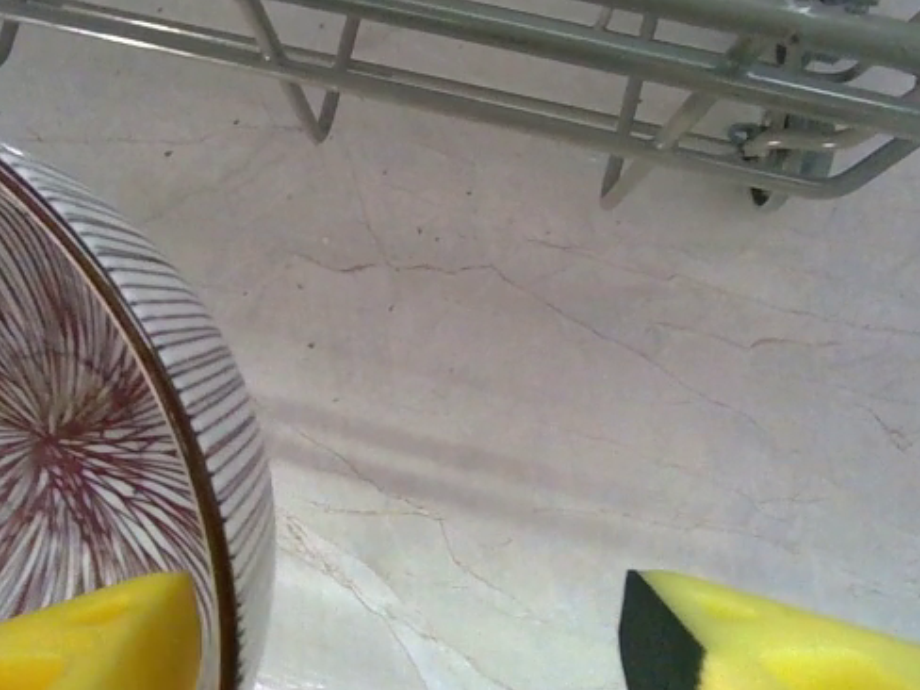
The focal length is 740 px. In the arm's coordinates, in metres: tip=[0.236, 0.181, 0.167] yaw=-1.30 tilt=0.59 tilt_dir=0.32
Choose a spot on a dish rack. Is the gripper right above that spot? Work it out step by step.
Dish rack: at (811, 87)
Where the gripper would land: (427, 497)
Offset right in the image ≈ 0.068 m
Offset up in the image ≈ 0.079 m
Image right, in the arm's axes = (cos(yaw), sin(yaw)) = (cos(-1.30), sin(-1.30)) = (0.267, -0.964)
Image up, in the arm's axes = (-sin(yaw), cos(yaw)) = (0.964, 0.267)
Move = offset right × image right + offset up × image up = 0.068 × (0.267, -0.964) + 0.079 × (0.964, 0.267) = (0.094, -0.044) m
Goal = tip + move = (0.236, 0.181) + (0.094, -0.044) = (0.330, 0.137) m
Length of the move = √(0.094² + (-0.044)²) = 0.104 m
Lined up (within 0.02 m)? 0.104 ≥ 0.02, so no
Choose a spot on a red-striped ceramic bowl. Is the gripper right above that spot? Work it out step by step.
Red-striped ceramic bowl: at (32, 436)
Where the gripper would land: (427, 497)
Offset right in the image ≈ -0.071 m
Offset up in the image ≈ 0.023 m
Image right, in the arm's axes = (cos(yaw), sin(yaw)) = (cos(-1.30), sin(-1.30)) = (0.267, -0.964)
Image up, in the arm's axes = (-sin(yaw), cos(yaw)) = (0.964, 0.267)
Move = offset right × image right + offset up × image up = -0.071 × (0.267, -0.964) + 0.023 × (0.964, 0.267) = (0.003, 0.075) m
Goal = tip + move = (0.236, 0.181) + (0.003, 0.075) = (0.239, 0.256) m
Length of the move = √(0.003² + 0.075²) = 0.075 m
Lined up (within 0.02 m)? 0.075 ≥ 0.02, so no
